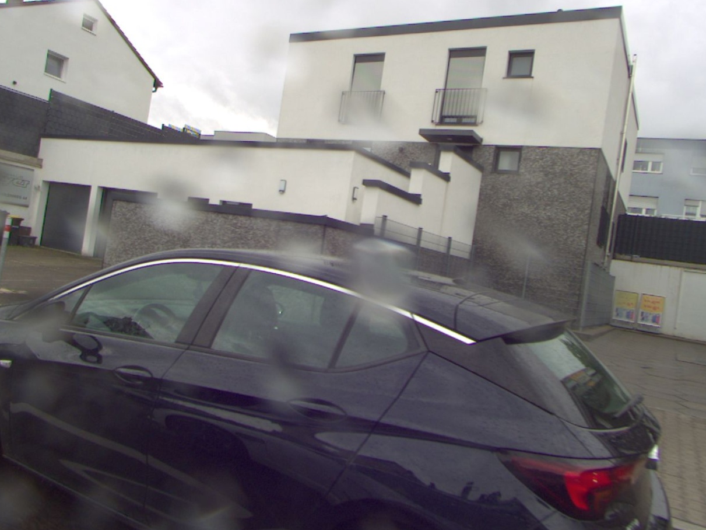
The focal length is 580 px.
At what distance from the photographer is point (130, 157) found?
16526 mm

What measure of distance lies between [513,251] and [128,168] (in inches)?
446

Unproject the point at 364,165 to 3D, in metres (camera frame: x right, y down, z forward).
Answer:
(0.25, -2.25, 13.45)

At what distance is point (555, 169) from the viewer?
51.8ft

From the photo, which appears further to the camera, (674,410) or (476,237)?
(476,237)

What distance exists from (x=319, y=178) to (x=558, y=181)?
6.73 metres

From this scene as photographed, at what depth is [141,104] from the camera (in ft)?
102

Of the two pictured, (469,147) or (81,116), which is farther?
(81,116)

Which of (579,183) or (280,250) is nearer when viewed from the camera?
(280,250)

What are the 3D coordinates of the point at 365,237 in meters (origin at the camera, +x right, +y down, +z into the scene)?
(0.22, -0.51, 10.95)

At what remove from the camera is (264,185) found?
14.2 meters

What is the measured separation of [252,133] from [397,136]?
38.8m

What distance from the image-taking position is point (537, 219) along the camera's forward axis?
15.9 metres

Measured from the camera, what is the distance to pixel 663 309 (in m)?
20.8

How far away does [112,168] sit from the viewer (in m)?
16.9

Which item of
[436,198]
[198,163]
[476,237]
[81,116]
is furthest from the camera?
[81,116]

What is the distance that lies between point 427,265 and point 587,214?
15.8 ft

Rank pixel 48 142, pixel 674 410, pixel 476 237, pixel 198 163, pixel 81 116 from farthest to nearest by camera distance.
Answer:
pixel 81 116, pixel 48 142, pixel 476 237, pixel 198 163, pixel 674 410

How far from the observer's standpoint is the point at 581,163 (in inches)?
609

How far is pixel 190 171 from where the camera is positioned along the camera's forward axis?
15.4 meters

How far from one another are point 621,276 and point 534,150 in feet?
27.0

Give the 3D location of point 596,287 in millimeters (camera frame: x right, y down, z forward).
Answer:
(6801, 590, 16511)

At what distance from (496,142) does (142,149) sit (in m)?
10.2
